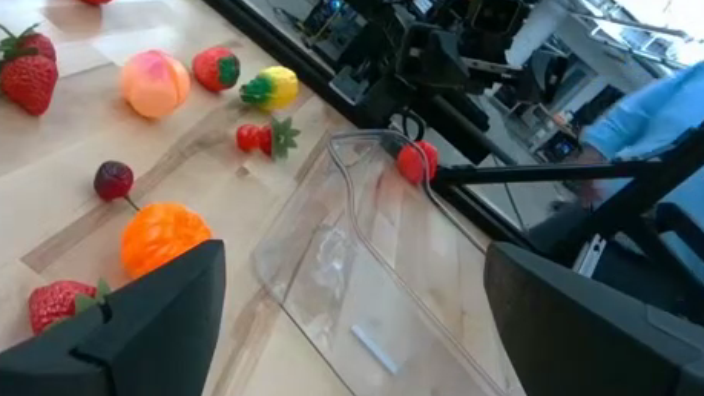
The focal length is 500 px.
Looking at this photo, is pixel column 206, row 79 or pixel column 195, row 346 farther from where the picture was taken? pixel column 206, row 79
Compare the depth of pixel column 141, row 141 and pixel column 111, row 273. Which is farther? pixel column 141, row 141
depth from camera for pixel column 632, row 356 6.9 cm
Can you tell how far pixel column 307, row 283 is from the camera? 32.0 cm
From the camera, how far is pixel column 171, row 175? 30.3 cm
